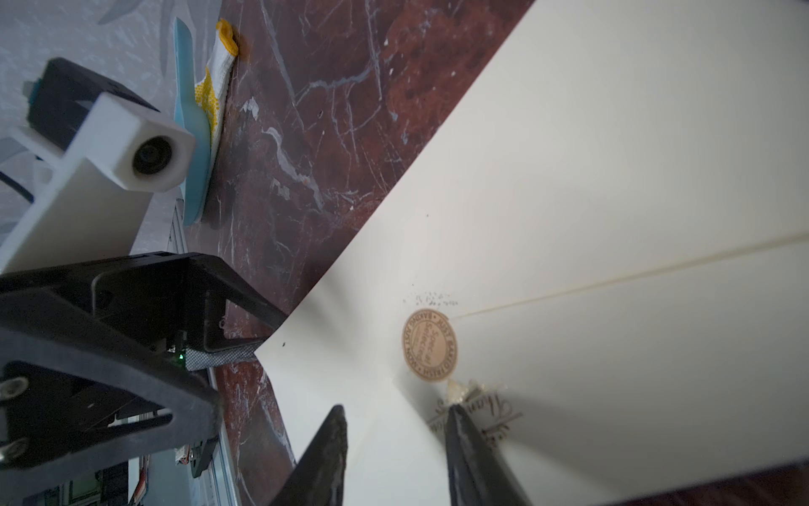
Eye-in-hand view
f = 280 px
**Question:** A tray lid slides in from the camera's right side. Which is hidden last: the envelope @ (574, 267) or the round gold sticker @ (428, 336)?
**Answer:** the round gold sticker

**Question:** Which would a vertical shutter slit moving right-to-left across the frame expose last, the round gold sticker @ (428, 336) or the envelope @ (574, 267)?
**Answer:** the round gold sticker

